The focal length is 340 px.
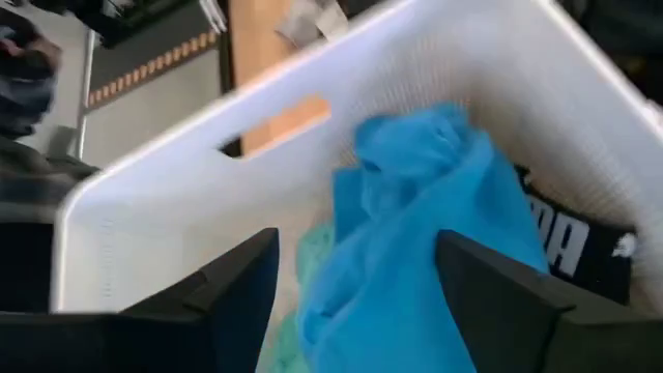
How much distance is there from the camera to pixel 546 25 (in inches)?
5.39

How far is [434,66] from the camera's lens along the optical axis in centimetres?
20.2

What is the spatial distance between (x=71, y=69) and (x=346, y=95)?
0.76 meters

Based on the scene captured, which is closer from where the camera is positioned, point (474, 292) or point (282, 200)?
point (474, 292)

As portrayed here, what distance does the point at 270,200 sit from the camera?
0.30 metres

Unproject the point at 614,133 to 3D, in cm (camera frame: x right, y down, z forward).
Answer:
(10.8, -2.0, 12.8)

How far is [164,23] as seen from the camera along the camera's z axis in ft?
2.05

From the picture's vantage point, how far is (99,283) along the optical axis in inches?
8.67

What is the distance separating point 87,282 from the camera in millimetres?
215

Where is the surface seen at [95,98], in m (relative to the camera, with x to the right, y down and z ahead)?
(-0.453, -0.168, 0.647)

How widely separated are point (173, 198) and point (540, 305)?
9.92 inches

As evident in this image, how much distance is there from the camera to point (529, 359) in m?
0.07

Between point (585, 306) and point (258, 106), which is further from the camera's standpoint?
point (258, 106)

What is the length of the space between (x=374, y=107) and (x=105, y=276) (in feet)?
0.70

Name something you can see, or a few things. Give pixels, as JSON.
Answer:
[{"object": "blue cloth", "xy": [414, 217]}]

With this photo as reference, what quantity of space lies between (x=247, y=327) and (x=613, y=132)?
0.482 ft

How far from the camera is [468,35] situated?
0.18 meters

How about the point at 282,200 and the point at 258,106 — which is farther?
the point at 282,200
